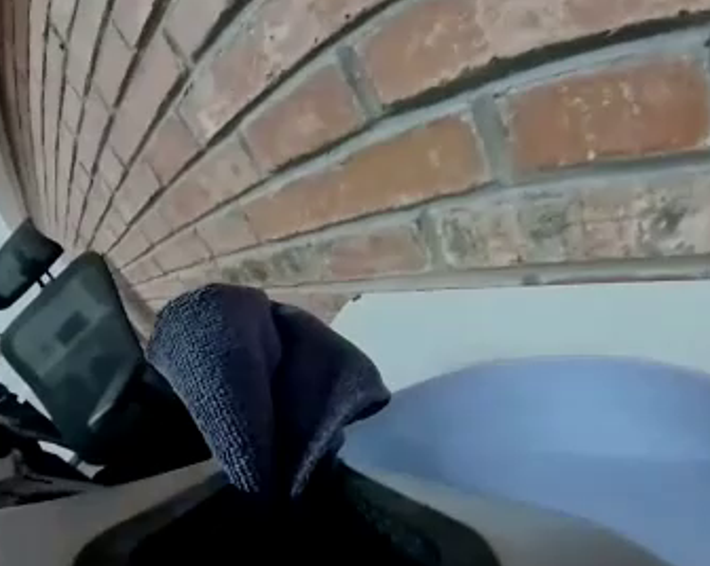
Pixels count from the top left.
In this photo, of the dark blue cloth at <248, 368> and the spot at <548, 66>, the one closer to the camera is the dark blue cloth at <248, 368>.
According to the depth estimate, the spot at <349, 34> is 16.1 cm from the camera.
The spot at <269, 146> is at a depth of 24.2 cm.
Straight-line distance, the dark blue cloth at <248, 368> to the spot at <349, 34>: 18.6 cm.
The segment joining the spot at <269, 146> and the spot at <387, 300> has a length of 16.2 cm.
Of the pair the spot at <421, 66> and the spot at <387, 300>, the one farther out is the spot at <387, 300>.
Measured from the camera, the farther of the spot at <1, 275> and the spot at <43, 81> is the spot at <1, 275>.
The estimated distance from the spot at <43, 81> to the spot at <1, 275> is 72.4 cm.
